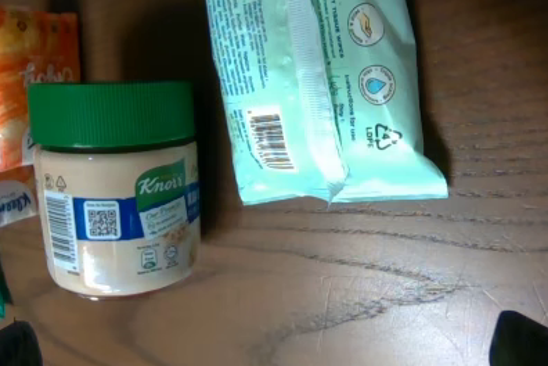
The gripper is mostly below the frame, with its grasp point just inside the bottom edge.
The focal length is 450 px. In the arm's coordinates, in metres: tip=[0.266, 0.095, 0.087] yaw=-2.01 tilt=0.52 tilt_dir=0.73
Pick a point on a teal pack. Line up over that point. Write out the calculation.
Teal pack: pixel (313, 43)
Spot straight below the gripper: (374, 228)
Offset right in the image ~ -0.018 m
Offset up in the image ~ 0.070 m
Image right, in the arm's axes = (cos(yaw), sin(yaw)) = (cos(-2.01), sin(-2.01)) = (-0.425, -0.905)
Image up, in the arm's axes = (-sin(yaw), cos(yaw)) = (0.905, -0.425)
Move = offset right * image right + offset up * image up = -0.018 * (-0.425, -0.905) + 0.070 * (0.905, -0.425) = (0.071, -0.013) m
Target = tip + move = (0.266, 0.095) + (0.071, -0.013) = (0.337, 0.082) m
Length of the move = sqrt(0.071**2 + (-0.013)**2) = 0.072 m
Lined up before the move (within 0.02 m)? 0.072 >= 0.02, so no
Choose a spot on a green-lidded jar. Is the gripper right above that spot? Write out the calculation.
Green-lidded jar: pixel (114, 129)
Spot straight below the gripper: (374, 228)
Offset right in the image ~ -0.080 m
Offset up in the image ~ 0.041 m
Image right, in the arm's axes = (cos(yaw), sin(yaw)) = (cos(-2.01), sin(-2.01)) = (-0.425, -0.905)
Image up, in the arm's axes = (-sin(yaw), cos(yaw)) = (0.905, -0.425)
Move = offset right * image right + offset up * image up = -0.080 * (-0.425, -0.905) + 0.041 * (0.905, -0.425) = (0.071, 0.055) m
Target = tip + move = (0.266, 0.095) + (0.071, 0.055) = (0.337, 0.150) m
Length of the move = sqrt(0.071**2 + 0.055**2) = 0.090 m
Lined up (within 0.02 m)? 0.090 >= 0.02, so no
